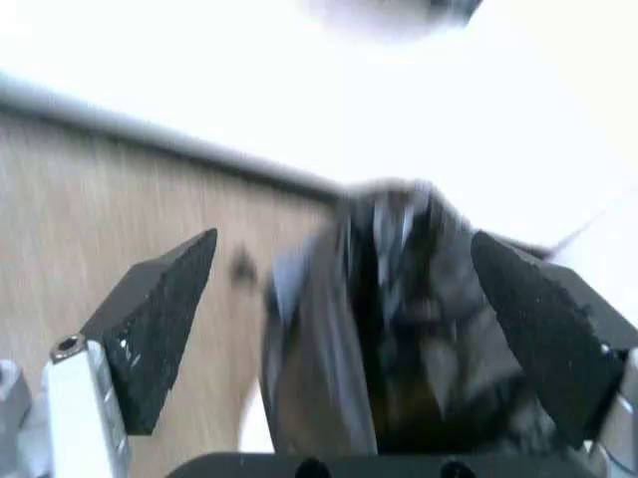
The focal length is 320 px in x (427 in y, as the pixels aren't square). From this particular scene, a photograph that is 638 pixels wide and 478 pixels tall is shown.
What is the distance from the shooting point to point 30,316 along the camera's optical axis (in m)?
0.374

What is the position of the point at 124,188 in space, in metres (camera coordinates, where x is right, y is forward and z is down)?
(-0.287, 0.474, -0.059)

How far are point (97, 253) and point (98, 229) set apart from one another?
0.088 feet

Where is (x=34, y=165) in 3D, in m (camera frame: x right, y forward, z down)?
(-0.375, 0.422, -0.075)

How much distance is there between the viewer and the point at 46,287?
1.283ft

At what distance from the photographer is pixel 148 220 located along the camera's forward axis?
480 mm

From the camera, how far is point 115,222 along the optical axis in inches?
17.96

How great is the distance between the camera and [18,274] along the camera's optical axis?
0.382 metres

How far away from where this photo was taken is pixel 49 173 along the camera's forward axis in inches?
16.89

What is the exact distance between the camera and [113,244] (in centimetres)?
44.7

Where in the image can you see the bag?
[399,328]

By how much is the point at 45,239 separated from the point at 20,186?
0.198 ft

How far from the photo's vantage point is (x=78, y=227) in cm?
43.2
